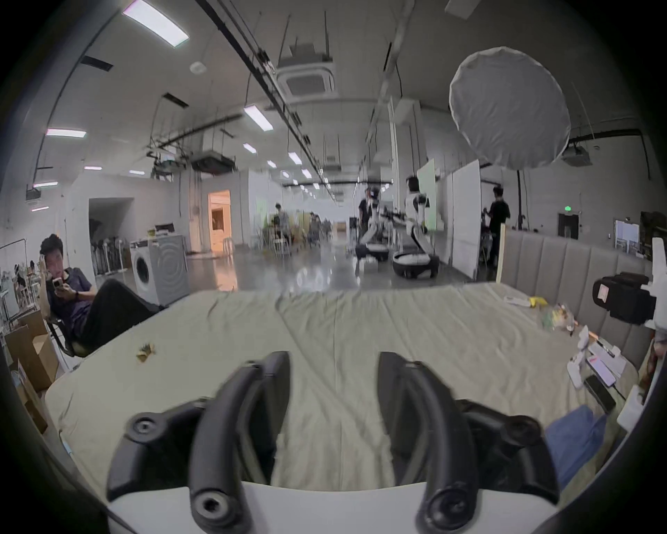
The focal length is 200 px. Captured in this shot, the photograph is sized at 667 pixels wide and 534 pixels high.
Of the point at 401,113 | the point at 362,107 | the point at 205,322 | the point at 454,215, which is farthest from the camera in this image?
the point at 362,107

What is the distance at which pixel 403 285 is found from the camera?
264.0 centimetres

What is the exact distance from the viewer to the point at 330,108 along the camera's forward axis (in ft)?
17.176

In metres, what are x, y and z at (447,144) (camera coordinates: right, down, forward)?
(4.234, -4.579, 5.629)

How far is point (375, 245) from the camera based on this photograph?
13.519 ft

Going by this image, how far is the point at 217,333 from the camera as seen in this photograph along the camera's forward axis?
2.010 ft

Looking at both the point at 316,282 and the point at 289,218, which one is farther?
the point at 289,218

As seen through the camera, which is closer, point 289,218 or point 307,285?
point 307,285

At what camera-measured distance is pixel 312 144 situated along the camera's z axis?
23.208 feet

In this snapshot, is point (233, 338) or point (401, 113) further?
point (401, 113)

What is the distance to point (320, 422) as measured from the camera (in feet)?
1.008

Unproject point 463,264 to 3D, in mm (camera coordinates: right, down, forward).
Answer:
(2115, -53, 2789)

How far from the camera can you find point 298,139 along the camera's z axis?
538.1 cm

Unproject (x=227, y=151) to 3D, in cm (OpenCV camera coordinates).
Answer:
(-389.2, -425.9, 576.3)

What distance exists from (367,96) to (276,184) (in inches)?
187.66

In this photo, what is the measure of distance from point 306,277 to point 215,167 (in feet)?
18.606

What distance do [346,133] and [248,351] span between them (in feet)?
26.635

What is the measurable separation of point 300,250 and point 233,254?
7.066ft

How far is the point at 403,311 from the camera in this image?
78.4 cm

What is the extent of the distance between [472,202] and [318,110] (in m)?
5.914

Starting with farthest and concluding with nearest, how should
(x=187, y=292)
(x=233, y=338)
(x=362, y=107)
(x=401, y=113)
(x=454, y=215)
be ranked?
1. (x=362, y=107)
2. (x=401, y=113)
3. (x=454, y=215)
4. (x=187, y=292)
5. (x=233, y=338)

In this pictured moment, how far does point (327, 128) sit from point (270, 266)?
18.811 feet

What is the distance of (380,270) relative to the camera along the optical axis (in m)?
3.500
